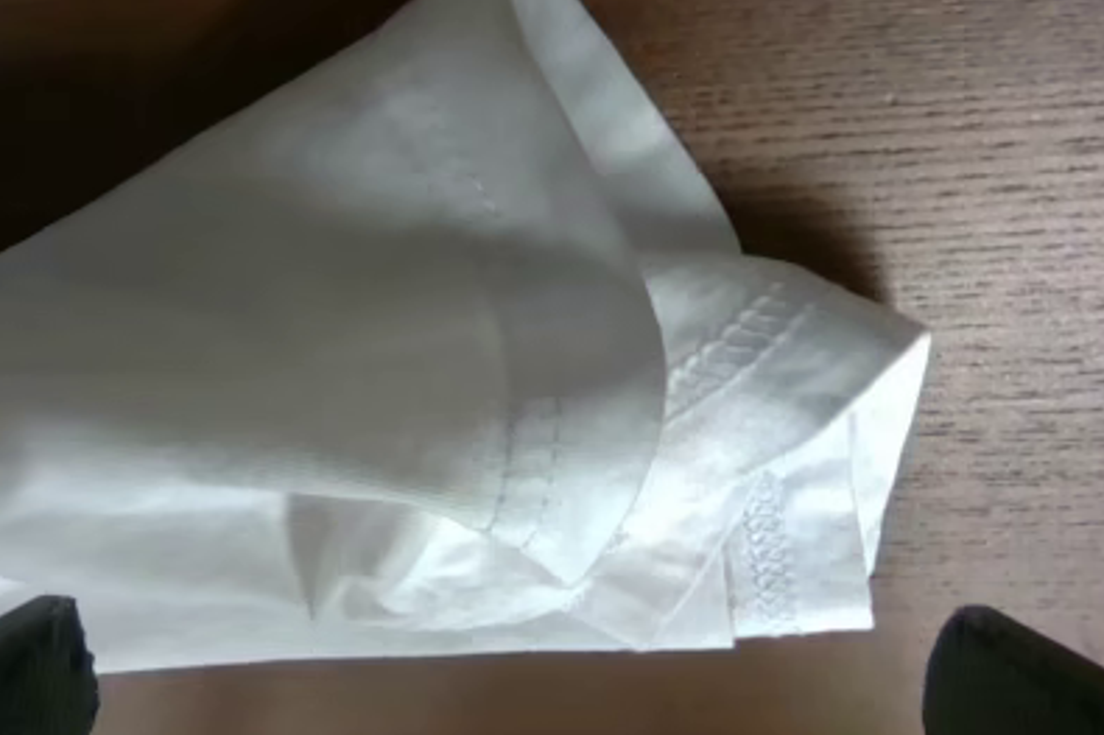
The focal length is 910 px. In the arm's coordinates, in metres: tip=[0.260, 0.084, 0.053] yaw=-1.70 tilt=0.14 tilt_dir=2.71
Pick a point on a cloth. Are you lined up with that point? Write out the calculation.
Cloth: at (389, 398)
Spot straight below the gripper: (521, 421)
Error right in the image ≈ -0.018 m
Error up in the image ≈ 0.003 m
Image right, in the arm's axes = (cos(yaw), sin(yaw)) = (cos(-1.70), sin(-1.70)) = (-0.129, -0.992)
Image up, in the arm's axes = (-sin(yaw), cos(yaw)) = (0.992, -0.129)
Move = error right × image right + error up × image up = -0.018 × (-0.129, -0.992) + 0.003 × (0.992, -0.129) = (0.005, 0.017) m
New position = tip + move = (0.260, 0.084) + (0.005, 0.017) = (0.265, 0.101) m
Length of the move = √(0.005² + 0.017²) = 0.018 m
Lined up (within 0.02 m)? 0.018 < 0.02, so yes
